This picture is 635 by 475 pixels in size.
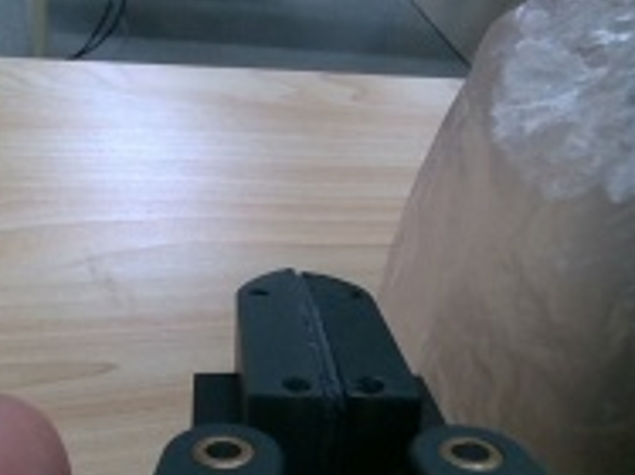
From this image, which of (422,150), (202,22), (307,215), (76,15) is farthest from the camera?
(202,22)

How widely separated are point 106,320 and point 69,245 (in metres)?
0.04

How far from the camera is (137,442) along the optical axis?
20.9cm

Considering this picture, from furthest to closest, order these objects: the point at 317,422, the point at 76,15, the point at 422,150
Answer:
1. the point at 76,15
2. the point at 422,150
3. the point at 317,422

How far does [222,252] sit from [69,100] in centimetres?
11.4

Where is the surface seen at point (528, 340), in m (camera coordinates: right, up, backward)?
(0.029, -0.014, -0.104)

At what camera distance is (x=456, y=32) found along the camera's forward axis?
2.13m

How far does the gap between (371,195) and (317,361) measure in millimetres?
254

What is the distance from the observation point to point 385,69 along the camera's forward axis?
6.313ft

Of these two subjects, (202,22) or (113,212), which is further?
(202,22)

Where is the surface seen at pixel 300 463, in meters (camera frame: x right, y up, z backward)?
(-0.002, -0.025, -0.079)

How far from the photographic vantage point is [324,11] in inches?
81.89

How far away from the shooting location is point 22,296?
0.781 feet

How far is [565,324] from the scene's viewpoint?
9.7 cm

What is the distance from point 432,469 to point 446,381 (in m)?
0.07

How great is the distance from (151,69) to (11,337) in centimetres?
18.7

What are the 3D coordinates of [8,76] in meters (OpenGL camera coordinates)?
(-0.143, 0.075, -0.332)

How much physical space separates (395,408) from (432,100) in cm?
35.9

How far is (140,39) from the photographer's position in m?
1.71

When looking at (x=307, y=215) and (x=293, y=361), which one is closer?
(x=293, y=361)

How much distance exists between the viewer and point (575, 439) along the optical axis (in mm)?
95

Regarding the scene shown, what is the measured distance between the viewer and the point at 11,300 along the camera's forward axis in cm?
23.5

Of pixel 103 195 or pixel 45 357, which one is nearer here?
pixel 45 357
